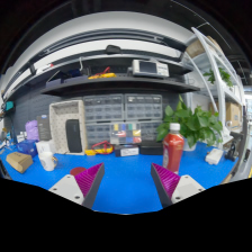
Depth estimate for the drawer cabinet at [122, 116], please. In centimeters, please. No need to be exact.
66
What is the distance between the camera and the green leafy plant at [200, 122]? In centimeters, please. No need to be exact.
34
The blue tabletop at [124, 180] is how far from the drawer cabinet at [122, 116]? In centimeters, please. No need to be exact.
42
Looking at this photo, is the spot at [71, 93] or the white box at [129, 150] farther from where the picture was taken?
spot at [71, 93]
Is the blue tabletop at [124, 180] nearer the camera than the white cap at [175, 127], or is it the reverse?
white cap
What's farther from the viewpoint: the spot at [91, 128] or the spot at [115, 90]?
spot at [115, 90]
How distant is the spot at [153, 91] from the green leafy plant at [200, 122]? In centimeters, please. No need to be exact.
58
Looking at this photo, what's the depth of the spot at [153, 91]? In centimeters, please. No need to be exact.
83
